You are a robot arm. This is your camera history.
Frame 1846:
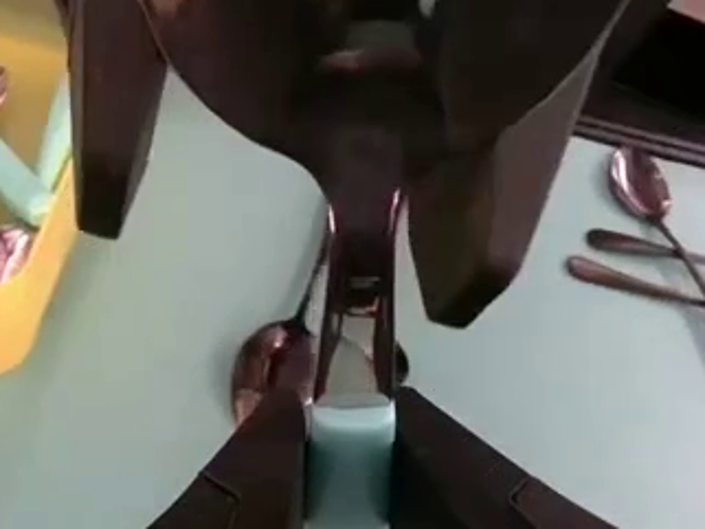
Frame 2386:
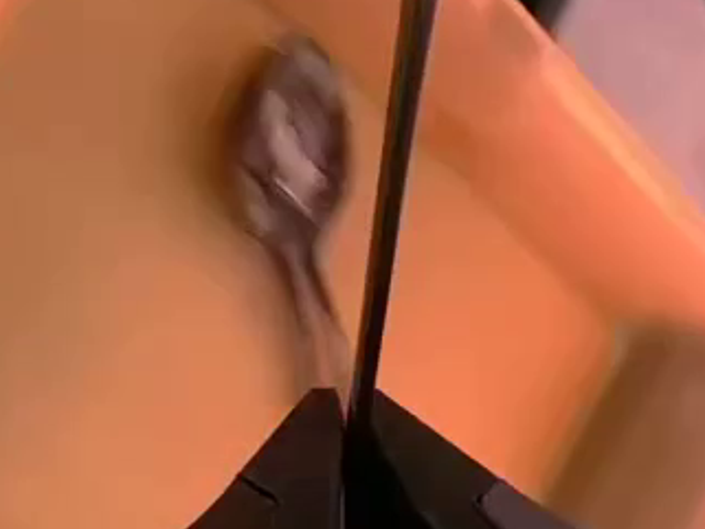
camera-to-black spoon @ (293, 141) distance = 19.7 cm.
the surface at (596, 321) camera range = 27.9 cm.
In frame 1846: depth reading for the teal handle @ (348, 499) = 8.9 cm.
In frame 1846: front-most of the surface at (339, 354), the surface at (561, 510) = The surface at (561, 510).
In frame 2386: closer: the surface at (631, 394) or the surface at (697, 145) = The surface at (631, 394).
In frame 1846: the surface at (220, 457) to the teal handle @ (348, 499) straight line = 1.9 cm.
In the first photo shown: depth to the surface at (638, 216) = 46.2 cm.
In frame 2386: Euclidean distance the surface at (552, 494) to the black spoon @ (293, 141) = 17.2 cm.
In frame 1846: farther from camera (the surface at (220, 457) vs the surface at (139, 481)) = The surface at (139, 481).
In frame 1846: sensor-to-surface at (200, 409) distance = 29.5 cm.
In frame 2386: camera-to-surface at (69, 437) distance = 18.2 cm.
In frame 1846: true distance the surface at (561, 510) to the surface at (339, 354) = 3.6 cm.
